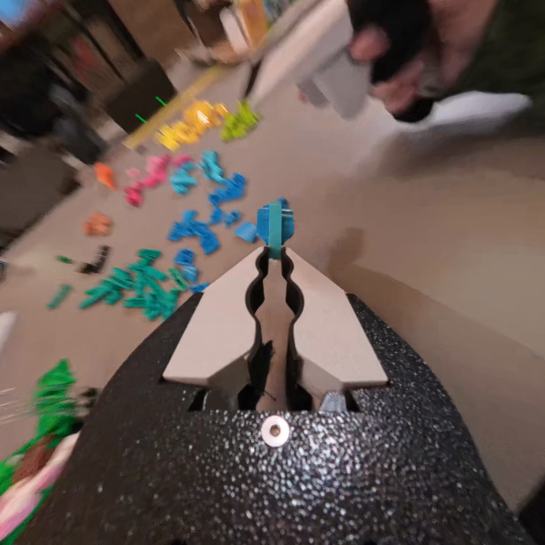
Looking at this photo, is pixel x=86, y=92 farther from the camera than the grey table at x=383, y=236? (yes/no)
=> Yes.
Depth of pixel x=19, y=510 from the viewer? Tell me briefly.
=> Pixel x=19, y=510 is at a depth of 10.5 centimetres.
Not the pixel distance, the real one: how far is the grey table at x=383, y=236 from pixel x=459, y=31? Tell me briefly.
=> Taking depth into account, the grey table at x=383, y=236 and pixel x=459, y=31 are 13.0 centimetres apart.
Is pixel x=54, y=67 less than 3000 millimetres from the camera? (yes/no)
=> Yes.
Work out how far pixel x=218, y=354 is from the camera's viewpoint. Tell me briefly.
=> Looking through the camera, pixel x=218, y=354 is about 7.0 centimetres away.
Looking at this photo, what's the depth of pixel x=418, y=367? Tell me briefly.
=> Measured from the camera, pixel x=418, y=367 is 6.7 centimetres away.
